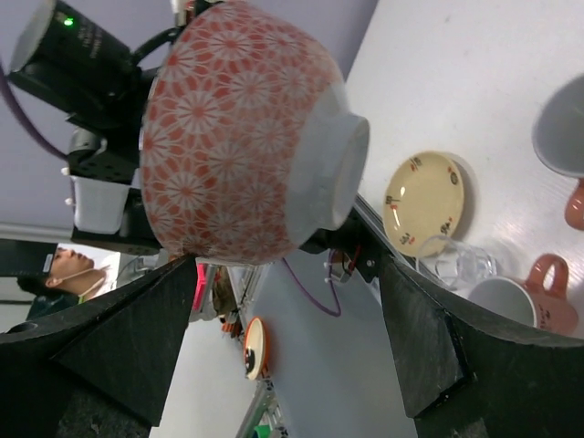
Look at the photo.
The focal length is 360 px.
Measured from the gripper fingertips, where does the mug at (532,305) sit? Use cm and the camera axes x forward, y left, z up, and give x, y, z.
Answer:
(13.7, -19.4, -5.3)
